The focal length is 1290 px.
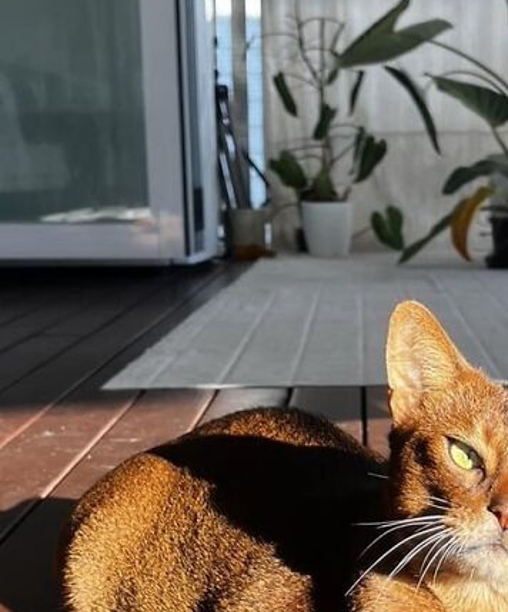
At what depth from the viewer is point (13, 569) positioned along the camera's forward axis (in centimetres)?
157

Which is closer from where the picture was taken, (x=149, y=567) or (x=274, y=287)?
(x=149, y=567)

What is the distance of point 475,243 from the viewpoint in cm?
654

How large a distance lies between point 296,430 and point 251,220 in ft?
16.6

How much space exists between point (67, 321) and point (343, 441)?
263cm

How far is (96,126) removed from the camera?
5.07 metres

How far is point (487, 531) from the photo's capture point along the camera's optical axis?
883 mm

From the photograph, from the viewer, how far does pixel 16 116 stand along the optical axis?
16.6ft

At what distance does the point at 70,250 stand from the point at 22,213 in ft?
1.02

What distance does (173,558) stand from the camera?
46.6 inches

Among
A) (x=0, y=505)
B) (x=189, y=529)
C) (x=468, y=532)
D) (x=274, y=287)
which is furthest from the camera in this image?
(x=274, y=287)

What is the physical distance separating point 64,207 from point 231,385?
254 cm

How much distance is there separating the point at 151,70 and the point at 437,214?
260cm

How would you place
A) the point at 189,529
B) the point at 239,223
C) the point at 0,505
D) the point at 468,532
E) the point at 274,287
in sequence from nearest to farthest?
1. the point at 468,532
2. the point at 189,529
3. the point at 0,505
4. the point at 274,287
5. the point at 239,223

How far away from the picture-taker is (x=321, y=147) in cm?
696

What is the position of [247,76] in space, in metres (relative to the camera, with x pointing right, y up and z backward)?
(-0.03, 1.28, -7.48)

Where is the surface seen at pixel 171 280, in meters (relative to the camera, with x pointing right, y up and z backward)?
(-0.32, 0.09, -5.08)

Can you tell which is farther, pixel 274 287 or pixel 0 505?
pixel 274 287

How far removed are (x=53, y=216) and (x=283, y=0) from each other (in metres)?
2.48

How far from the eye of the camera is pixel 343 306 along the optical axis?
4067 mm

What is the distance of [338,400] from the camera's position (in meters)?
2.53

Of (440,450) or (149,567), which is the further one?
(149,567)

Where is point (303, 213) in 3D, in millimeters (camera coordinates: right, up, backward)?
(250, 457, -6534)
